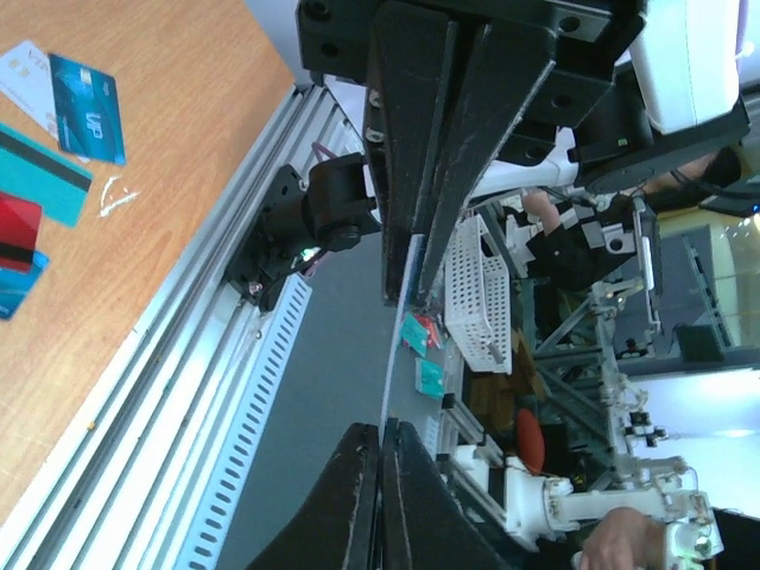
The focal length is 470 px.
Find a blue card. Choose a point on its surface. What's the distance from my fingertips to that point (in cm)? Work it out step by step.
Where the fingertips would meet: pixel (379, 446), depth ≈ 9.5 cm
Blue card: pixel (86, 95), depth ≈ 39.0 cm
Forward = object depth - fingertip depth = 39.0 - 9.5 = 29.5 cm
Right of the fingertips ≈ -24.6 cm
Down from the fingertips ≈ -19.1 cm
Straight-line distance = sqrt(forward^2 + right^2 + down^2) = sqrt(29.5^2 + (-24.6)^2 + (-19.1)^2) = 42.9 cm
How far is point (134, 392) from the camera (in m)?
0.38
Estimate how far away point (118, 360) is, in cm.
36.7
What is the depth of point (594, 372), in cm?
340.6
